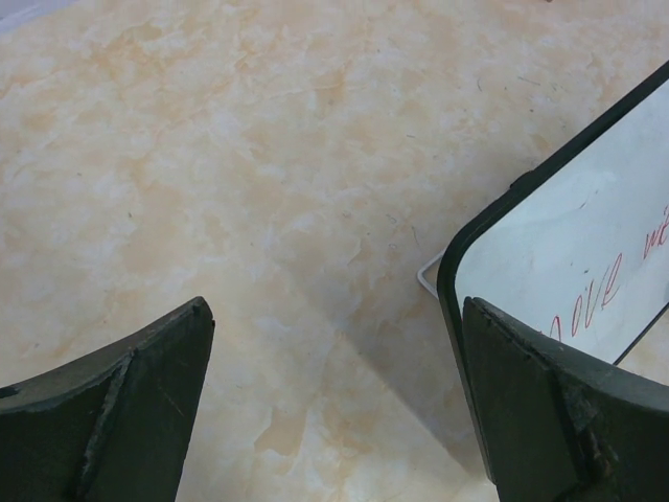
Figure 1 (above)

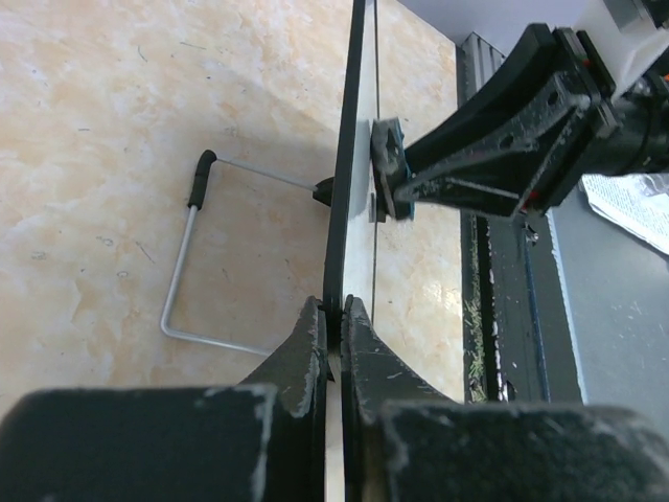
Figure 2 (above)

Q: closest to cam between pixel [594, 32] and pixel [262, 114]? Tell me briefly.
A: pixel [594, 32]
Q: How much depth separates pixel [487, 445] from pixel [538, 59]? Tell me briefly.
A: Depth difference is 0.209 m.
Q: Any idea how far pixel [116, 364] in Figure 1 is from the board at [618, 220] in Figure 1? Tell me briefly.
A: Just about 0.235 m.
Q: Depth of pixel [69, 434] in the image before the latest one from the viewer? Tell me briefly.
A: Roughly 0.070 m.
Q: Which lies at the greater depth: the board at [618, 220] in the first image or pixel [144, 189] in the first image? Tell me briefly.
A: Pixel [144, 189] in the first image is the more distant one.
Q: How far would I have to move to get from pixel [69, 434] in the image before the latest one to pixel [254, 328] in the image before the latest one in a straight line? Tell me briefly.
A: 0.265 m
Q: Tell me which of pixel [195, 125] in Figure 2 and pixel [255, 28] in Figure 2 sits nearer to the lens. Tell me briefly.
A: Pixel [195, 125] in Figure 2 is in front.
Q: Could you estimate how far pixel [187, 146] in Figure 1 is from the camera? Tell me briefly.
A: 0.394 m.
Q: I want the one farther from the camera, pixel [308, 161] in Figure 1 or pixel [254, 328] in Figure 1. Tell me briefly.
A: It would be pixel [308, 161] in Figure 1.
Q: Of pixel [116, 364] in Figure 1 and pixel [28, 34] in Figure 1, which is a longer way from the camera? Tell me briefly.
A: Pixel [28, 34] in Figure 1 is further away.
